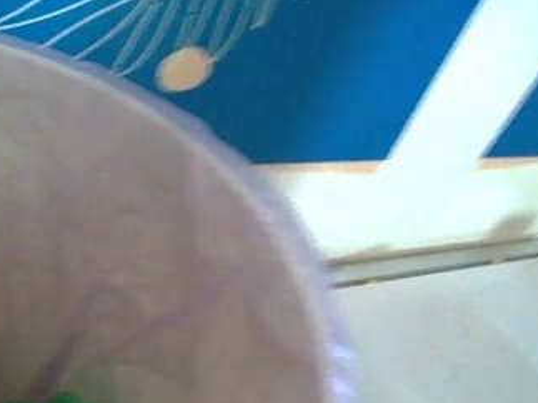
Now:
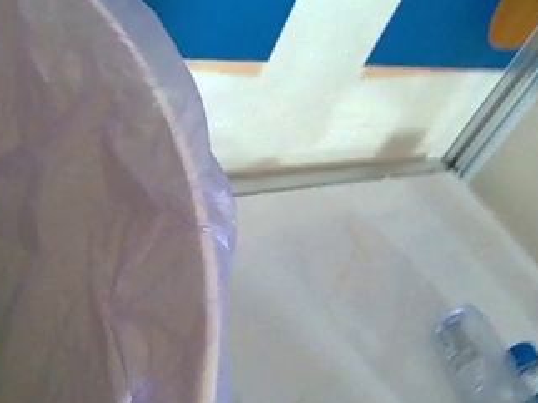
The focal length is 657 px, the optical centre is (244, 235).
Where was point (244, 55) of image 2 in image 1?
[362, 157]
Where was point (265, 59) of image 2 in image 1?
[382, 158]
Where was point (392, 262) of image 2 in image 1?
[505, 358]
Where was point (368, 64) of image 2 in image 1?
[483, 157]
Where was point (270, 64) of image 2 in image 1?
[387, 162]
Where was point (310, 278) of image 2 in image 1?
[422, 377]
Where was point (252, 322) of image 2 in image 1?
out of view
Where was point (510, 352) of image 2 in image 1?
out of view
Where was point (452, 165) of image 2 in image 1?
out of view
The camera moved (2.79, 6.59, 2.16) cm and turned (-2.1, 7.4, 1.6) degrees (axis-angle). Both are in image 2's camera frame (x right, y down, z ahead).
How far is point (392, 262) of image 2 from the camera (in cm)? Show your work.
Match in image 1: (505, 358)
Lens distortion: small
With the camera's turn undone = (505, 358) rotated by (2.1, -7.4, -1.6) degrees = (413, 323)
Parallax in y = 323 - 262 = 61 px
Pixels from centre = 323 - 235 = 88 px
Depth = (focal length · move down - pixels from centre · move ahead) / parallax = (657 · 6.59 - 88 · 2.16) / 61 = (4329.63 - 190.08) / 61 = 4139.55 / 61 = 67.9 cm
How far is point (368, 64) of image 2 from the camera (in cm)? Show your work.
Match in image 1: (483, 157)
Lens distortion: small
With the camera's turn undone = (483, 157) rotated by (2.1, -7.4, -1.6) degrees = (389, 131)
Parallax in y = 131 - 64 = 67 px
Pixels from centre = 131 - 235 = -104 px
Depth = (focal length · move down - pixels from centre · move ahead) / parallax = (657 · 6.59 - (-104) · 2.16) / 67 = (4329.63 - (-224.64)) / 67 = 4554.27 / 67 = 68.0 cm
